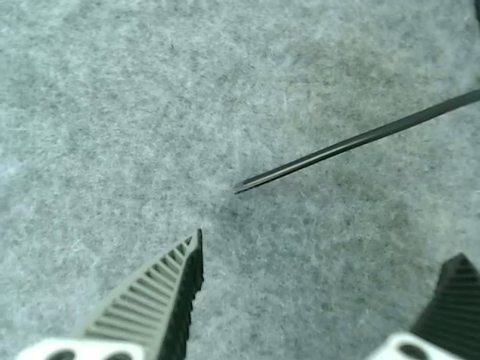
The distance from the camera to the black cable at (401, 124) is 5 inches.
